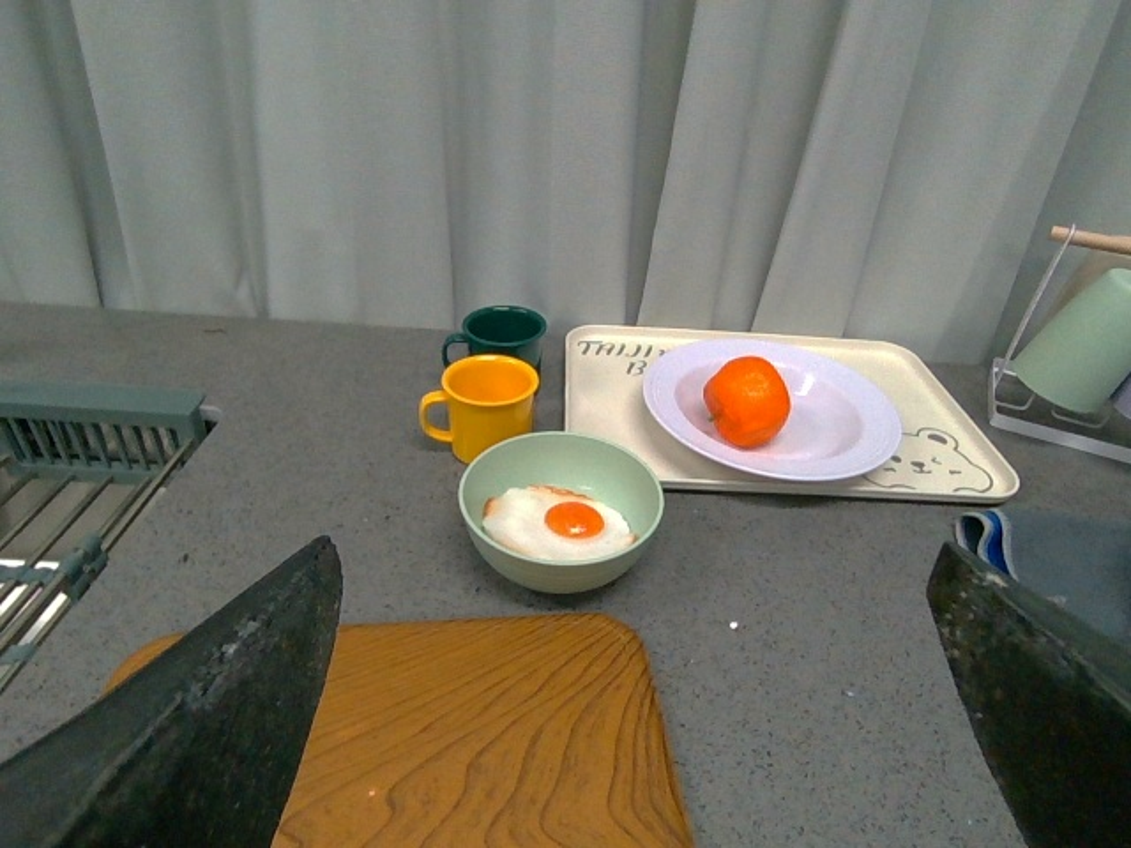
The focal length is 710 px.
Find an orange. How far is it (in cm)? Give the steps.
Pixel: (748, 398)
Edges: (728, 361), (768, 440)
Size in the image = sqrt((768 - 728)^2 + (440 - 361)^2) = 89 px
Physical size: about 7.6 cm
Depth = focal length * physical size / size in the image = 710 * 7.6 / 89 = 60.6 cm
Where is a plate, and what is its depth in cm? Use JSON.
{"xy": [847, 433], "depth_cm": 62.9}
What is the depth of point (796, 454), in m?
0.602
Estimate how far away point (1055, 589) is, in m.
0.475
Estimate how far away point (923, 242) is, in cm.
69.6
